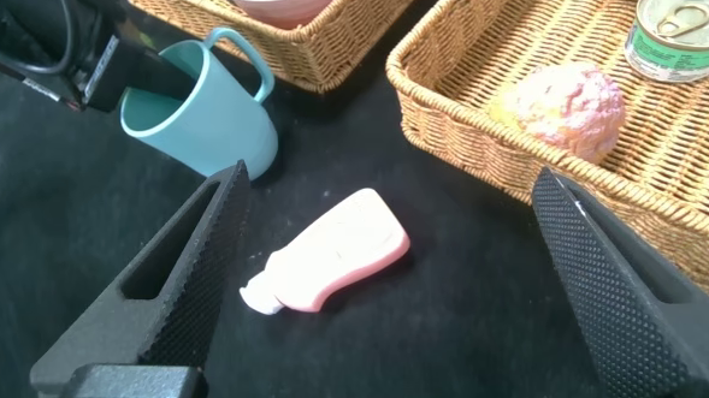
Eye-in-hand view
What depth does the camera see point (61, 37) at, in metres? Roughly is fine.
The camera is 0.23 metres from point (61, 37).

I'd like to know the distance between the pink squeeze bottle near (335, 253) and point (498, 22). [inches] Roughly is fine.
Roughly 10 inches.

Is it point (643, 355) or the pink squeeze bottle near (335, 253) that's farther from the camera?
Looks like the pink squeeze bottle near (335, 253).

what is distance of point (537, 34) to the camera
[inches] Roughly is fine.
I'd say 13 inches.

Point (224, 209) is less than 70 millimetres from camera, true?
nope

